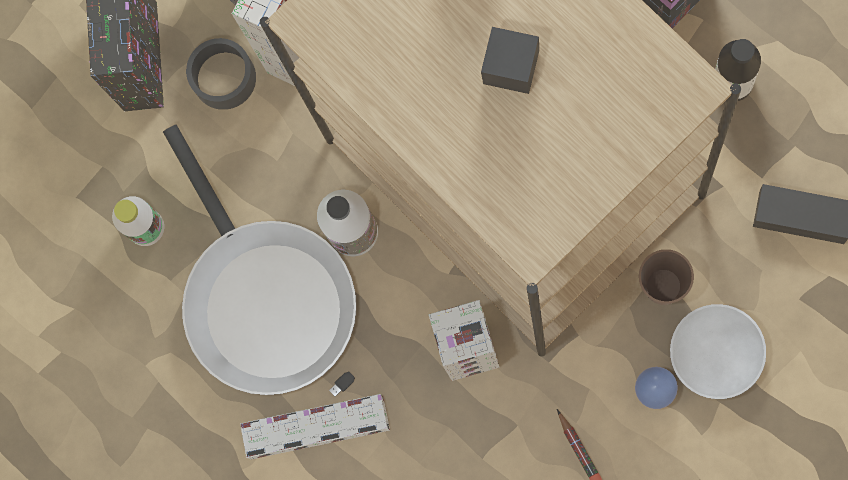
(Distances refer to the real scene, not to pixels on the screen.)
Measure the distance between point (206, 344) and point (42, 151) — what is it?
373 millimetres

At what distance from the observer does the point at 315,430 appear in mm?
2640

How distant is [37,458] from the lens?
8.865ft

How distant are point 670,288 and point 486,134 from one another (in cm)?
63.3

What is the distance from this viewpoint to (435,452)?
2.661 metres

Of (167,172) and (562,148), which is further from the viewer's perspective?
(167,172)

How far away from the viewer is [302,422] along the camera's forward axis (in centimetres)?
264.3

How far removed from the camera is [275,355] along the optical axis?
269.7 centimetres

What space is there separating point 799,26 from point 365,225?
67.7 cm

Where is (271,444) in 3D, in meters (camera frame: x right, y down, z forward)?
(-0.206, 0.277, 2.641)

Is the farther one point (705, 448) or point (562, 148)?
point (705, 448)

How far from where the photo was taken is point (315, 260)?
2.716 meters

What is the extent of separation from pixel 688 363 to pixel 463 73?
69.2cm

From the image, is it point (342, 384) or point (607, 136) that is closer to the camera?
point (607, 136)

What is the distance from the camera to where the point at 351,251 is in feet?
8.784

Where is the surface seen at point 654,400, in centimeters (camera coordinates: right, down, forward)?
(30.7, 21.4, 260.2)

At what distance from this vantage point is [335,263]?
105.72 inches
